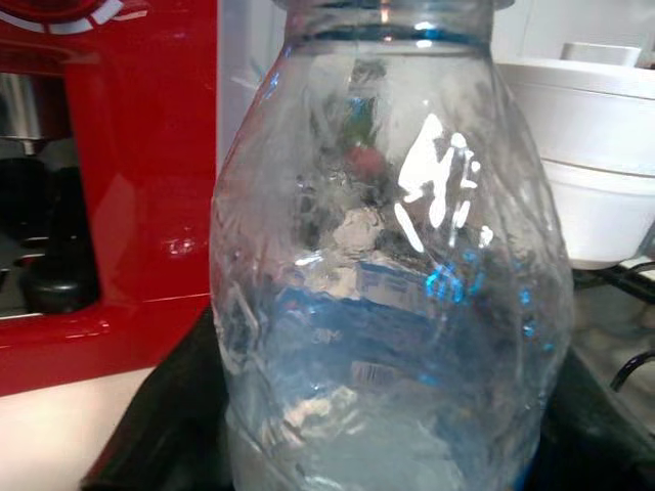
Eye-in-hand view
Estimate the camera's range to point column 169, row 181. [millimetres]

202 mm

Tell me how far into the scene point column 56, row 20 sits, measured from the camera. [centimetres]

16.0 cm

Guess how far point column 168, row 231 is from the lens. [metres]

0.216 m

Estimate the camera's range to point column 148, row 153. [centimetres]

19.2 cm

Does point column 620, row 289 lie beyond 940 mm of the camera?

no

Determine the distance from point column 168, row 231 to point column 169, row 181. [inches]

1.1 in

